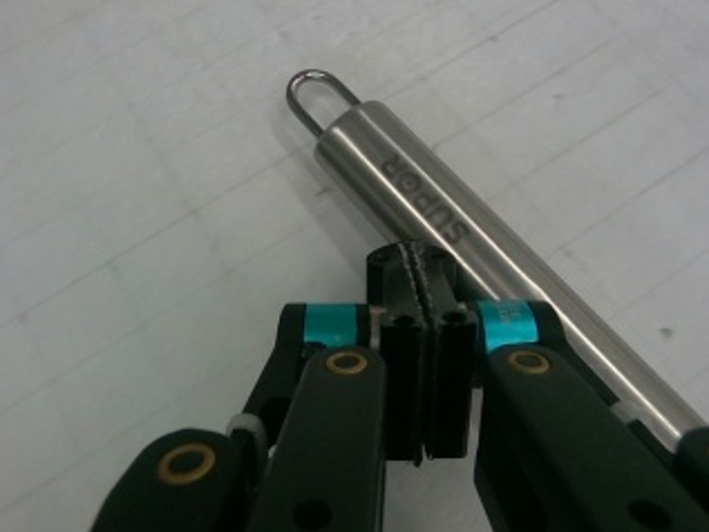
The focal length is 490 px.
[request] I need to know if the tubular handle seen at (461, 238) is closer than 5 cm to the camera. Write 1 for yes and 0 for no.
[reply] 0
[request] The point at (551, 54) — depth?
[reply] ~13.2 cm
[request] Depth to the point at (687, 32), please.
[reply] ~13.1 cm
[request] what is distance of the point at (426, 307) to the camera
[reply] ~7.9 cm
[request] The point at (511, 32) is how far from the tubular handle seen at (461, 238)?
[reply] ~7.6 cm
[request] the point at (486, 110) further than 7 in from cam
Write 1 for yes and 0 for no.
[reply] 0
